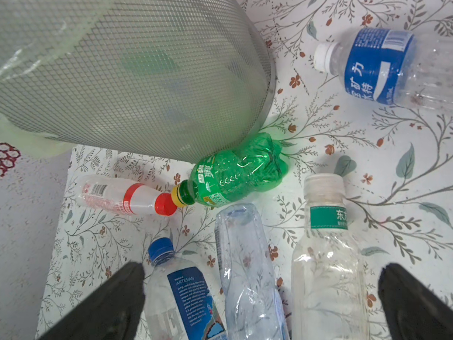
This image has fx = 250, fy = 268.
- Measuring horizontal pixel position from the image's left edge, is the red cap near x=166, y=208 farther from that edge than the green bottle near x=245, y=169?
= no
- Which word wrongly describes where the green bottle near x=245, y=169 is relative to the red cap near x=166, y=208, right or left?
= left
